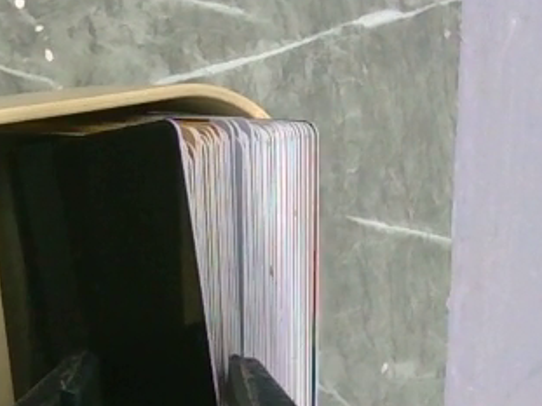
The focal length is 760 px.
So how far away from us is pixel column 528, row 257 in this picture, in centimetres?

about 29.7 centimetres

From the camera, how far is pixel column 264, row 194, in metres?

about 0.145 metres

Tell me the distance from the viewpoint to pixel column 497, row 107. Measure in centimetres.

about 29.6 centimetres

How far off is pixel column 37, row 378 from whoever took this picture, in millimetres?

about 166 millimetres

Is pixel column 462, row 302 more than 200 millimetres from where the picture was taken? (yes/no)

yes

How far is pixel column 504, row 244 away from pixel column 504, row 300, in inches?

about 0.9 inches

